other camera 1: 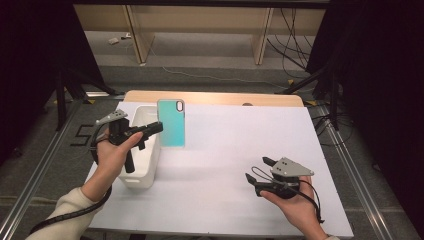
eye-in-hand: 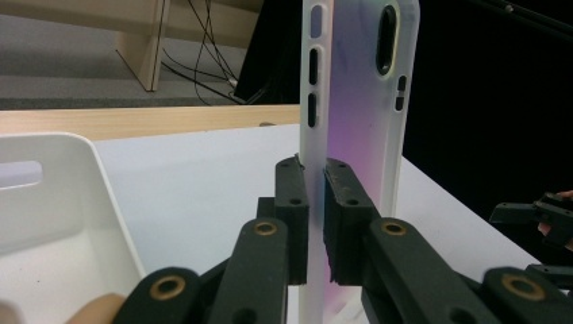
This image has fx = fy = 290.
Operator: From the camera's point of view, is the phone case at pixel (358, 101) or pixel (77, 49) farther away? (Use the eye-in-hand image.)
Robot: pixel (77, 49)
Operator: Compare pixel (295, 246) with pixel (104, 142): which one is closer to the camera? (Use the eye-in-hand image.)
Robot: pixel (295, 246)
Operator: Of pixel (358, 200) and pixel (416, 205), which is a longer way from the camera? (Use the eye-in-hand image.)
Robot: pixel (416, 205)
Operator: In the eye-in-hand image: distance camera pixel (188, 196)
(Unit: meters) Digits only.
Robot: 0.327
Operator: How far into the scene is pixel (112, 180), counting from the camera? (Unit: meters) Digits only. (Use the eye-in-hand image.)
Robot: 0.305
